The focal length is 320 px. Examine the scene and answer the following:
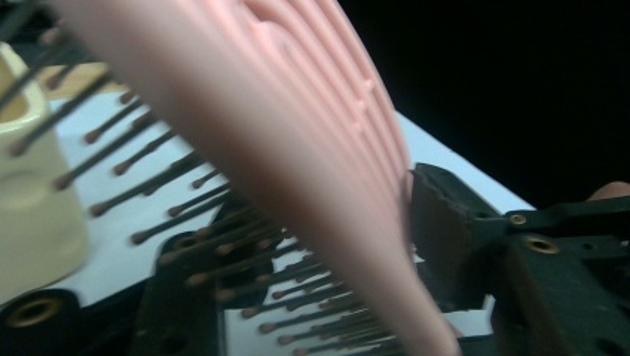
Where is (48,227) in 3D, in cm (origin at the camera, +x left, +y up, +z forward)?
(12.9, -2.4, 15.4)

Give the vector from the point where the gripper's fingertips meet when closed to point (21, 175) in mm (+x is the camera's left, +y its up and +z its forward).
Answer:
(130, 9, 18)

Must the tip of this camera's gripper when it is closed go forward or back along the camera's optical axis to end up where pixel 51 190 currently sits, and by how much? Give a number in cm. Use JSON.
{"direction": "forward", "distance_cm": 3.2}

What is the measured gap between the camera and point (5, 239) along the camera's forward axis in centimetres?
14.3

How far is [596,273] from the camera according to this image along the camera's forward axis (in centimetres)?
11.6

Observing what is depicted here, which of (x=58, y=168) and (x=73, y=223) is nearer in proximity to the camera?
(x=58, y=168)

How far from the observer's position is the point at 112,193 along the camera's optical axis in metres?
0.24

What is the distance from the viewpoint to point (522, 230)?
12.5 centimetres

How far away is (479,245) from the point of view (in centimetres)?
8.3

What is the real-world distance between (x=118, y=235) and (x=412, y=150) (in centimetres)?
32.6

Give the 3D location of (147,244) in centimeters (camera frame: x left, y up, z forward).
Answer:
(11.5, -4.5, 22.1)

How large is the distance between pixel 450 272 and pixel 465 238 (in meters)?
0.01

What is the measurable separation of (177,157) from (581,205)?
0.28m

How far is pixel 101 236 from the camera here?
215 mm

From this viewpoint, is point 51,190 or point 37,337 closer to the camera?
point 37,337

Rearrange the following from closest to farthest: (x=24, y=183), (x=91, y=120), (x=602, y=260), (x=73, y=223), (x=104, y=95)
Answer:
(x=602, y=260) < (x=24, y=183) < (x=73, y=223) < (x=91, y=120) < (x=104, y=95)

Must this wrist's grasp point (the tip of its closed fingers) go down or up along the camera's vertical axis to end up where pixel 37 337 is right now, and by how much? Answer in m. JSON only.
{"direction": "down", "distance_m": 0.018}

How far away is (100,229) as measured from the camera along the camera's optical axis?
0.22 meters

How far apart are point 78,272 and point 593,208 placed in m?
0.27

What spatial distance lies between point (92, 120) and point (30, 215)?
0.18 metres

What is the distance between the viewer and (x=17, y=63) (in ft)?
0.48

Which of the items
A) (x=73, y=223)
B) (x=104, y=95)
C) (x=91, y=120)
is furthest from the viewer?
(x=104, y=95)

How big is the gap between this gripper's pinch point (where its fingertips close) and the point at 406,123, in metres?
0.37

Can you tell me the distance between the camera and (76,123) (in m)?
0.28

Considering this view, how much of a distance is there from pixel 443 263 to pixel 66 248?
0.19 m

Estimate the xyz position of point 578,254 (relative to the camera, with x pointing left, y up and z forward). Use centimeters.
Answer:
(-9.4, -2.7, 11.4)

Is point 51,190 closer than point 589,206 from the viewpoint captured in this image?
No
